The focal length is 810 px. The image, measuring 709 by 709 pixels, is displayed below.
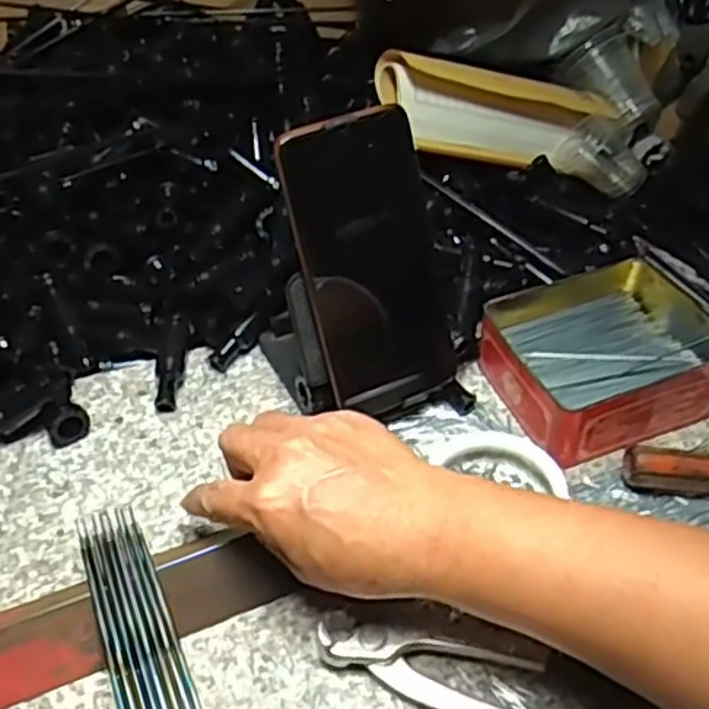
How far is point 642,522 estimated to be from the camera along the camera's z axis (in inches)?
12.70

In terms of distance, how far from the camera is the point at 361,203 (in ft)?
1.428

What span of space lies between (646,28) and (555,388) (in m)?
0.384

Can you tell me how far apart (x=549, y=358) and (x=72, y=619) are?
0.308 metres

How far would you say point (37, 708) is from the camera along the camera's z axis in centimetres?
38.0

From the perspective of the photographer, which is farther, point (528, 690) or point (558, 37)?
point (558, 37)

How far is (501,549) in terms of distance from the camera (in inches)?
12.86

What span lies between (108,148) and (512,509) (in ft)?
1.132

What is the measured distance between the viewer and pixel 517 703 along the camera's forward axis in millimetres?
374

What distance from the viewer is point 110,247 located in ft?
1.729

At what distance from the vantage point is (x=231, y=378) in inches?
20.82

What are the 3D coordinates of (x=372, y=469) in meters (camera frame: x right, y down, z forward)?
(0.008, 0.050, 0.363)

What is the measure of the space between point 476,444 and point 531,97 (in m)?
0.318

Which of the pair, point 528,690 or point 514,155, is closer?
point 528,690

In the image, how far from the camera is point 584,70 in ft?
2.321

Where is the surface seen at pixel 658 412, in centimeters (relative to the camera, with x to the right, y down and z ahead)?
(17.5, 3.3, 47.4)

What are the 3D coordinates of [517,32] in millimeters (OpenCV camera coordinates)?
(141, -279, 698)

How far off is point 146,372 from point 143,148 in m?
0.148

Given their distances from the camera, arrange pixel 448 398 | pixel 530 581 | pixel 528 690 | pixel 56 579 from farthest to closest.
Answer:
1. pixel 448 398
2. pixel 56 579
3. pixel 528 690
4. pixel 530 581

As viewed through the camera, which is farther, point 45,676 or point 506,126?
point 506,126

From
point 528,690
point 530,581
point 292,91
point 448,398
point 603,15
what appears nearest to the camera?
point 530,581

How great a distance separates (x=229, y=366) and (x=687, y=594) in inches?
12.63

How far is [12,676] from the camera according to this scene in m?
0.382
